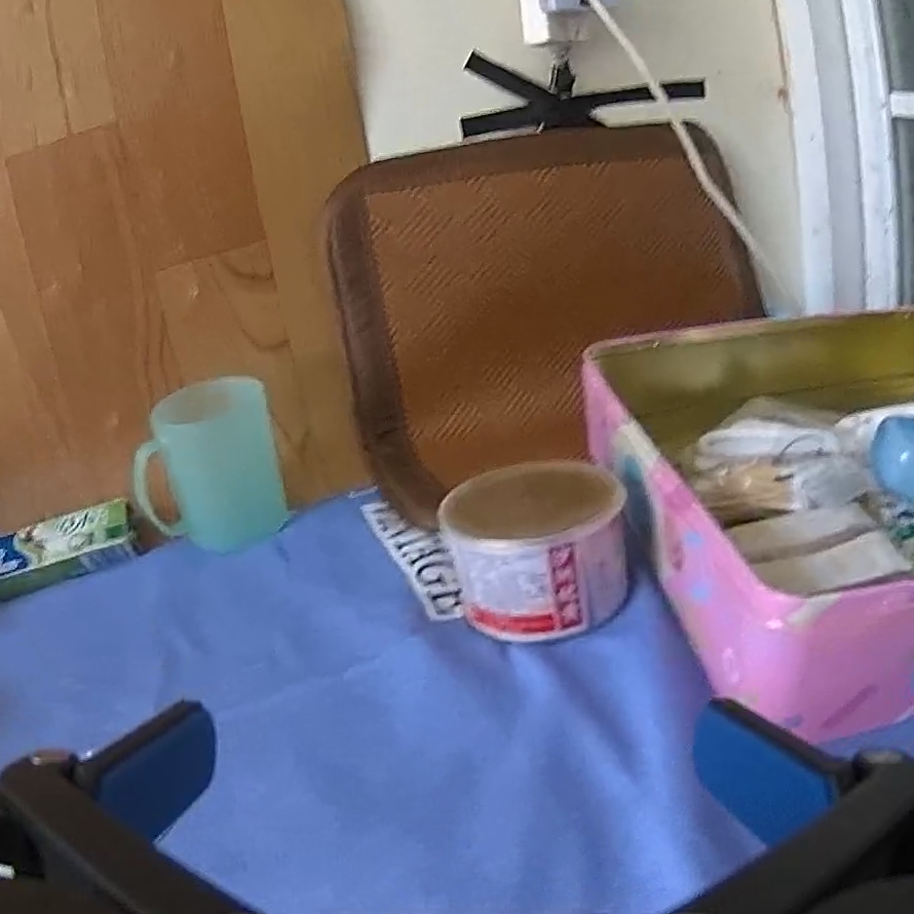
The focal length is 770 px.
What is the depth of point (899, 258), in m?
0.621
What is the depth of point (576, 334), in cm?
59.8
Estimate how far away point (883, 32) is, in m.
0.518
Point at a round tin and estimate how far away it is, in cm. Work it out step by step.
Position in the image: (535, 535)
Edge pixels: (456, 565), (623, 537)
Span in the image = √((623 - 456)² + (565 - 537)²) = 169 px
True span ≈ 7.6 cm
Distance from the camera = focal length × true span / span in the image = 770 × 7.6 / 169 = 34.6 cm
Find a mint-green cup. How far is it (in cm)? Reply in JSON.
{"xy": [216, 443], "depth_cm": 48.0}
